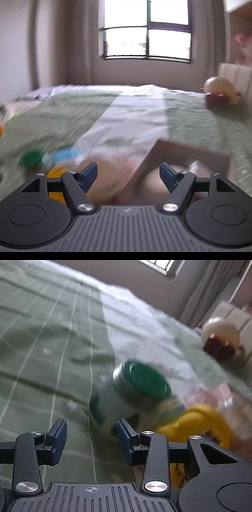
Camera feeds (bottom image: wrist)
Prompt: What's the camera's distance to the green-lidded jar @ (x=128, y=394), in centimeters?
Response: Around 22.4 cm.

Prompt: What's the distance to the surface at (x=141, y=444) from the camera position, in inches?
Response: The camera is 4.3 in from the surface at (x=141, y=444).

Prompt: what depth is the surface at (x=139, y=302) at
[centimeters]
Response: The camera is 115.7 cm from the surface at (x=139, y=302).

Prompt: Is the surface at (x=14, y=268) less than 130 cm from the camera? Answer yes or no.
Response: Yes.

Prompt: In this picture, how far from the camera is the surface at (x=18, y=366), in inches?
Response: Approximately 9.9 in.

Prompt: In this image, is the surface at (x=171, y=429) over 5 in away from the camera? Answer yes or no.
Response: Yes.

